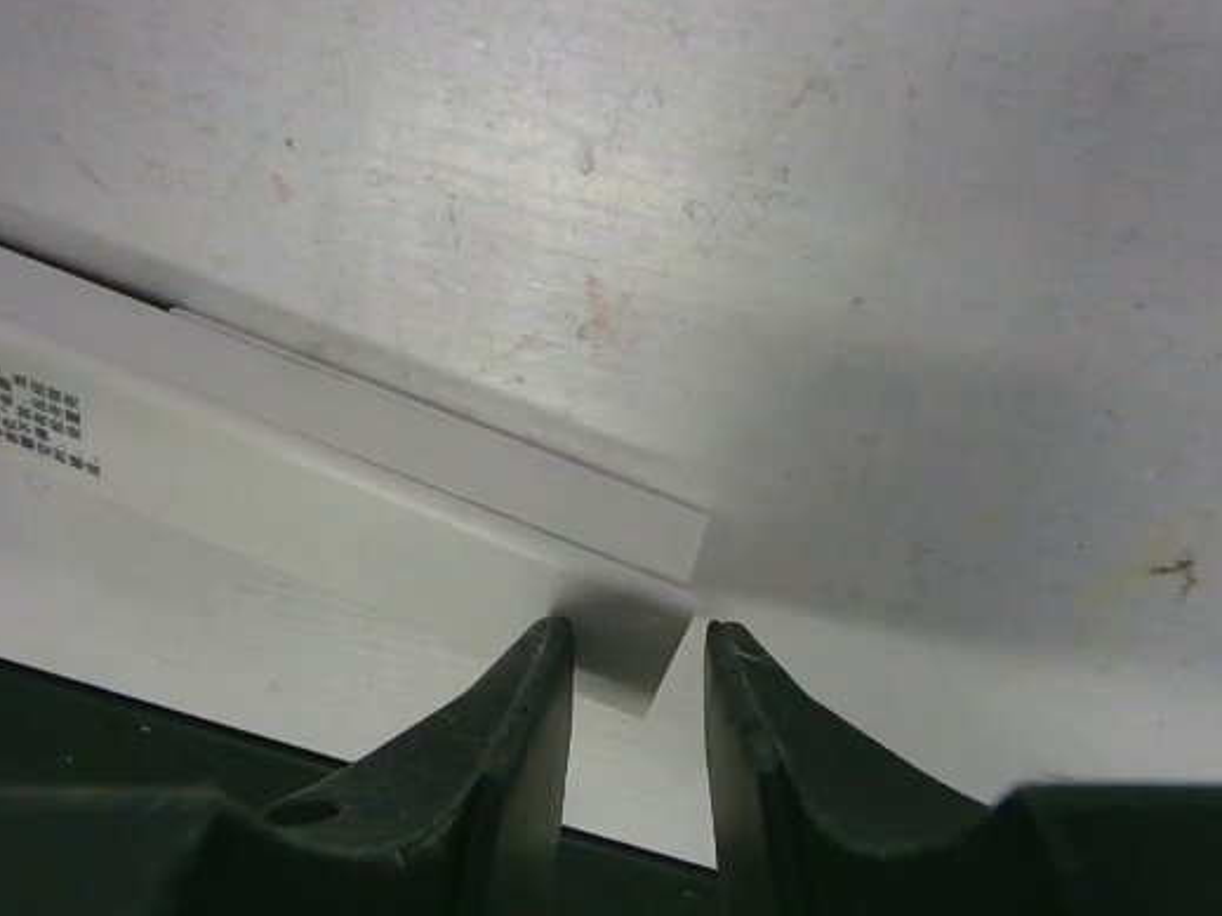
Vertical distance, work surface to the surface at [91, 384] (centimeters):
2.5
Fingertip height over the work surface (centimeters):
2.2
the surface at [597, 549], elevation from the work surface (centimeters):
2.0
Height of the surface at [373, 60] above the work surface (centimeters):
0.0
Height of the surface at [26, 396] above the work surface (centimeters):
2.6
